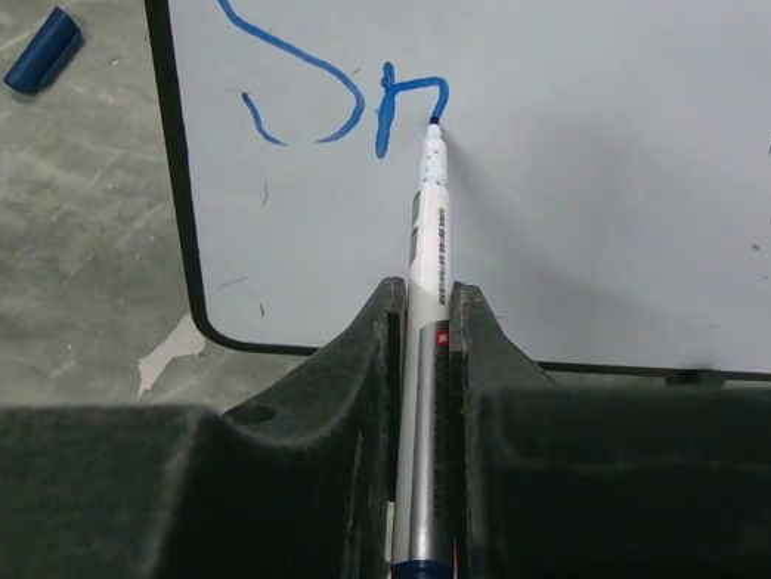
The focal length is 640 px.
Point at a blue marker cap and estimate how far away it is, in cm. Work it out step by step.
Pixel: (55, 43)
Endpoints: (19, 92), (73, 19)
Size in pixels = sqrt((73 - 19)**2 + (92 - 19)**2) = 91 px
True size ~ 4.1 cm
Depth = focal length * true size / size in pixels = 640 * 4.1 / 91 = 28.8 cm
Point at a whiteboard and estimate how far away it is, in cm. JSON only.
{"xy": [751, 53], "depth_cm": 19.1}
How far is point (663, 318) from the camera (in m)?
0.270
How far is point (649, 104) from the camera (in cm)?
20.0
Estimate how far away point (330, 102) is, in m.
0.192
